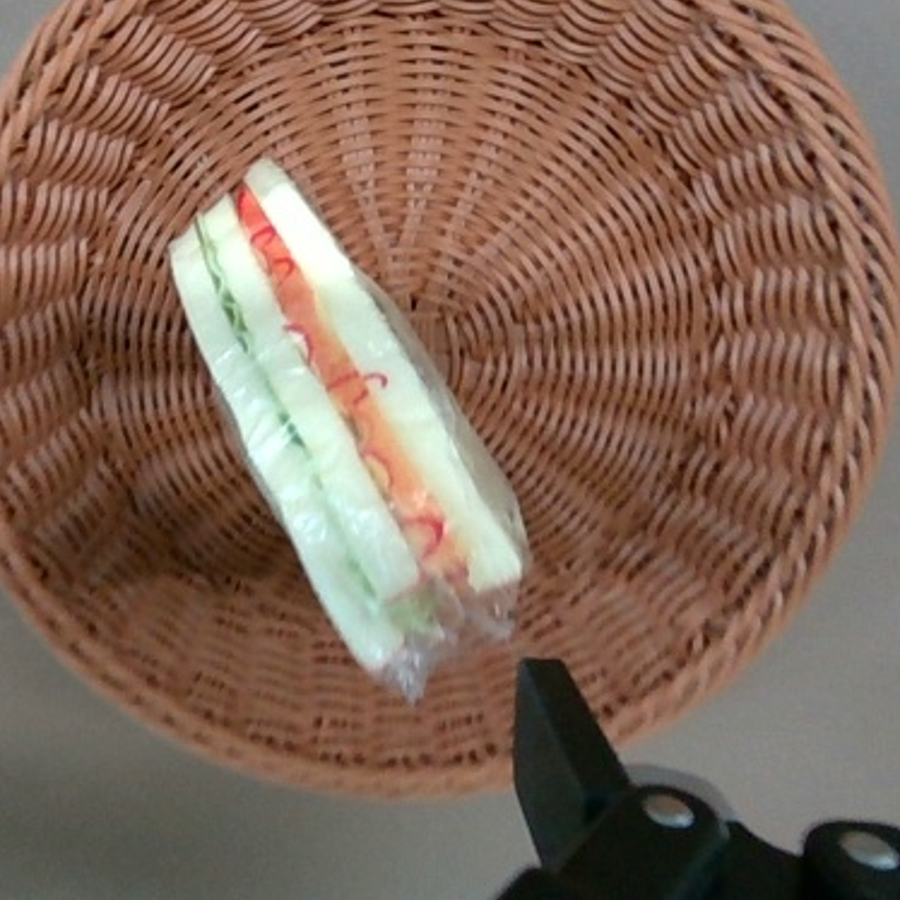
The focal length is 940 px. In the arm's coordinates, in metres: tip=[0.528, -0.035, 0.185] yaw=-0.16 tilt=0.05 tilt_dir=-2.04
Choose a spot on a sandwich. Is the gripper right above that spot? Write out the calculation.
Sandwich: pixel (340, 424)
Spot straight below the gripper: (271, 520)
Offset right in the image ≈ 0.018 m
Offset up in the image ≈ 0.023 m
Image right, in the arm's axes = (cos(yaw), sin(yaw)) = (cos(-0.16), sin(-0.16)) = (0.987, -0.159)
Image up, in the arm's axes = (-sin(yaw), cos(yaw)) = (0.159, 0.987)
Move = offset right × image right + offset up × image up = 0.018 × (0.987, -0.159) + 0.023 × (0.159, 0.987) = (0.021, 0.020) m
Goal = tip + move = (0.528, -0.035) + (0.021, 0.020) = (0.549, -0.015) m
Length of the move = √(0.021² + 0.020²) = 0.029 m
Lined up (within 0.02 m)? 0.029 ≥ 0.02, so no
